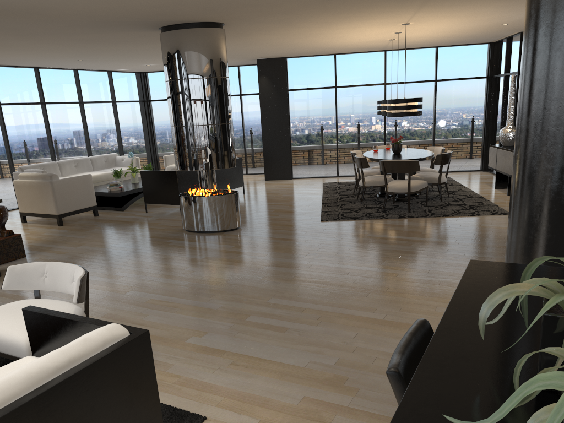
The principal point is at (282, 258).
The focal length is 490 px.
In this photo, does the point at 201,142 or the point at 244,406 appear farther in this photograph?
the point at 201,142

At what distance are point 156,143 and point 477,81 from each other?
8.09m

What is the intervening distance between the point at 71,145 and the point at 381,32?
7.10 metres

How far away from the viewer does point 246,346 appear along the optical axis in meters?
3.54

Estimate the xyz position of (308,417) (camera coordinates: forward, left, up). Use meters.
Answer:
(2.69, -0.14, -0.88)

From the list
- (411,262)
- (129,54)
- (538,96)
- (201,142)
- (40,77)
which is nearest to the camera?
(538,96)

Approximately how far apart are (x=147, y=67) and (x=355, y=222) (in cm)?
720

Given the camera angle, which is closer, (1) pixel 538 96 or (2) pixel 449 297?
(1) pixel 538 96

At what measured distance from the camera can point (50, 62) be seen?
30.6ft

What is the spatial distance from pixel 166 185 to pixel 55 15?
3337mm

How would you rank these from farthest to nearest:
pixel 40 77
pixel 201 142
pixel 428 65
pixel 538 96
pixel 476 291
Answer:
pixel 428 65 → pixel 40 77 → pixel 201 142 → pixel 538 96 → pixel 476 291

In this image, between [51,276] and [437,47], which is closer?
[51,276]

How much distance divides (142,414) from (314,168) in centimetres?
1001

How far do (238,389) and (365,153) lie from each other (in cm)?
675

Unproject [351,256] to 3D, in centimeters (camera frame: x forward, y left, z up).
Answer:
(547, -78, 1)

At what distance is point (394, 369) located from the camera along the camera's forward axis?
129 cm

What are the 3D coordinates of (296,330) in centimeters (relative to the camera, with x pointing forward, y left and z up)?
(375, -11, -56)

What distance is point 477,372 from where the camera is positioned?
1.05 m

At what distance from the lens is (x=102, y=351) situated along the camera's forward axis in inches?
77.0

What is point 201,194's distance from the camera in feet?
22.7

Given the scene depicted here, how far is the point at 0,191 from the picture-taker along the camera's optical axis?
9570 mm

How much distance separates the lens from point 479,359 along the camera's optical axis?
1.10 m

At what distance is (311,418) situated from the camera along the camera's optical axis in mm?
2678
